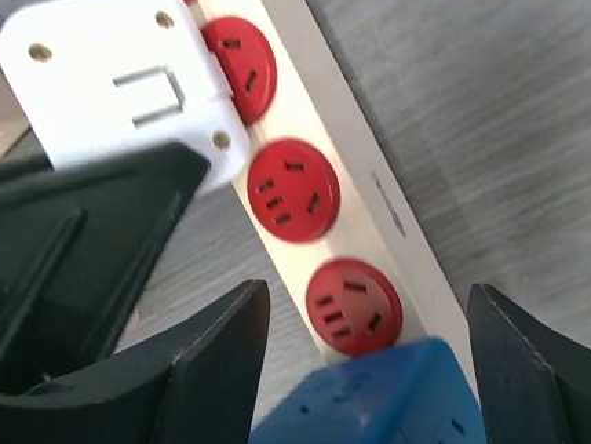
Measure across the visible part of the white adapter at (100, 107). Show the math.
Physical size ≈ 5.6 cm
Edges: (38, 140), (209, 52)
Apparent size = √((209 - 38)² + (140 - 52)²) = 192 px
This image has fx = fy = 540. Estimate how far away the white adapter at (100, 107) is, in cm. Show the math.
Distance from the camera = focal length · physical size / apparent size = 540 · 5.6 / 192 = 15.8 cm
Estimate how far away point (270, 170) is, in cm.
18.2
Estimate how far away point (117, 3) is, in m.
0.16
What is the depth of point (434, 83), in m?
0.18
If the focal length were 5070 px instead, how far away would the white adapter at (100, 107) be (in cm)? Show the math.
Distance from the camera = focal length · physical size / apparent size = 5070 · 5.6 / 192 = 147.9 cm
